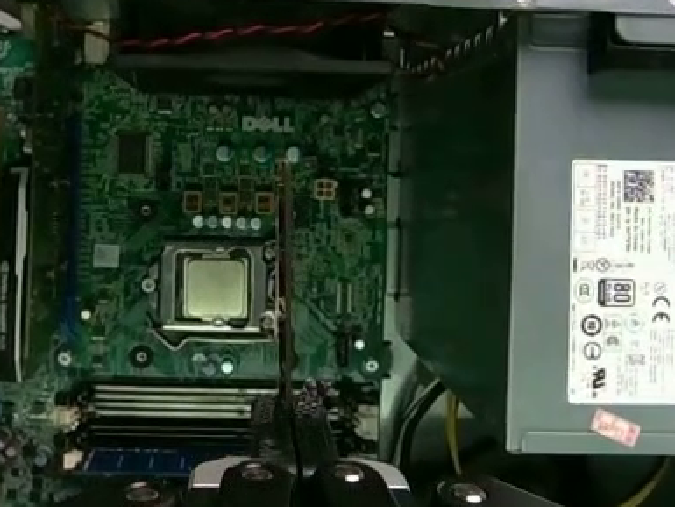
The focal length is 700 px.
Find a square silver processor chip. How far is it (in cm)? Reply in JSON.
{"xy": [214, 281], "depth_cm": 35.3}
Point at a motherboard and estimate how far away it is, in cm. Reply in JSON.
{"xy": [93, 316], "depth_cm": 35.6}
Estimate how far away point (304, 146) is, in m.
0.361
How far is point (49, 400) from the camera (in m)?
0.354
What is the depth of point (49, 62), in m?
0.306
